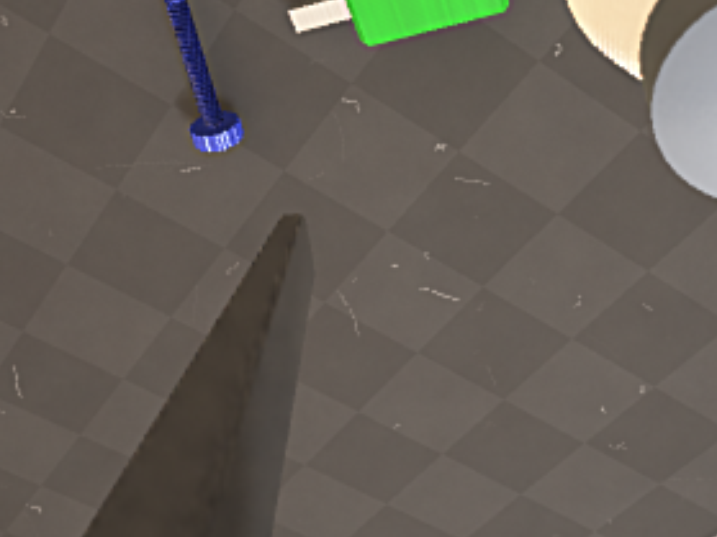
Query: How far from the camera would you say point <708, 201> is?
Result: About 298 mm
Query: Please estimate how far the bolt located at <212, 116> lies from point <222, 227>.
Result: About 48 mm
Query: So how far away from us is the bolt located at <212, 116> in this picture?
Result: About 287 mm
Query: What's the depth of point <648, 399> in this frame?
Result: About 355 mm
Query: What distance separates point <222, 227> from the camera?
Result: About 325 mm
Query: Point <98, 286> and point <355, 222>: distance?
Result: About 93 mm
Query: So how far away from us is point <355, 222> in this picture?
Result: About 318 mm
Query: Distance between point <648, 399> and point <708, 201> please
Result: About 88 mm
